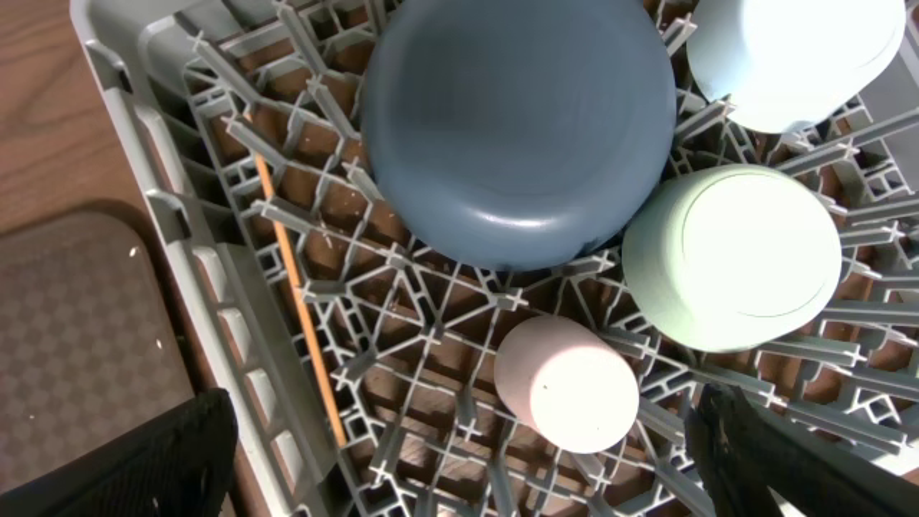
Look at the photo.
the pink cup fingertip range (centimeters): 15.7
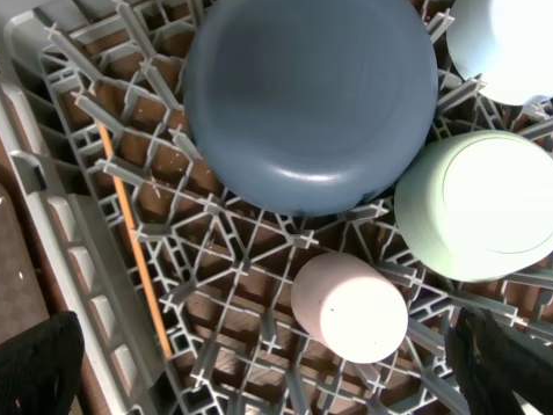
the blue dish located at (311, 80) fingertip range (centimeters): 20.0
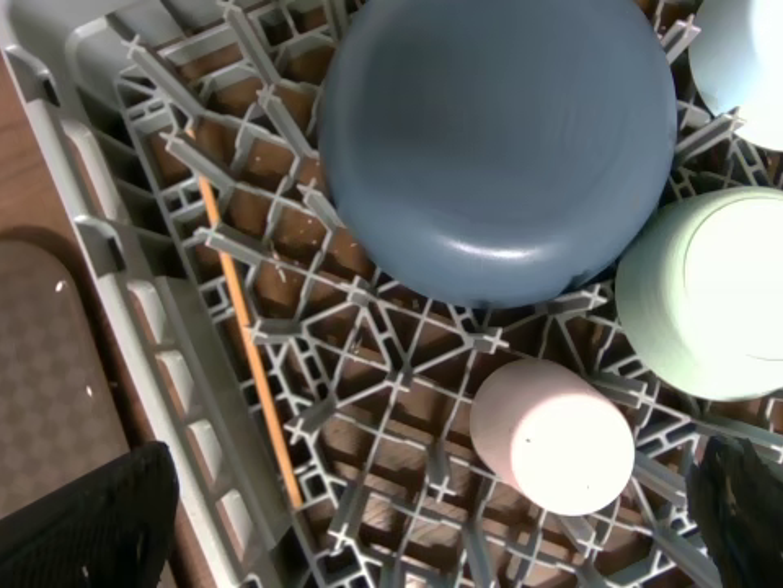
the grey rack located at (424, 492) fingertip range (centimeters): 25.7
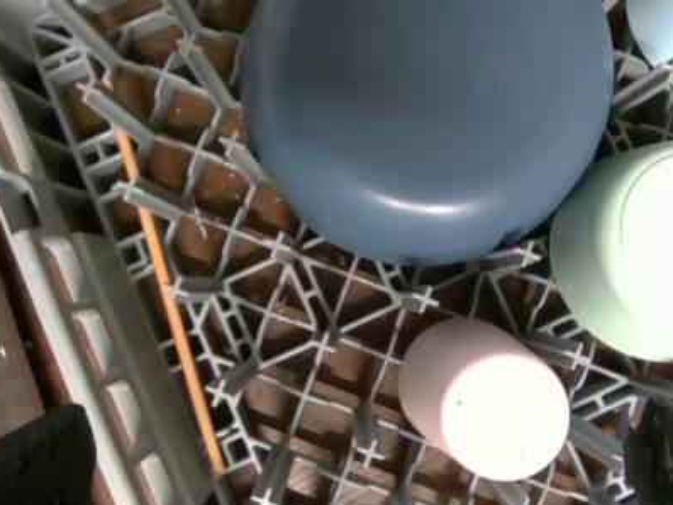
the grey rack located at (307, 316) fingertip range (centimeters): 24.0
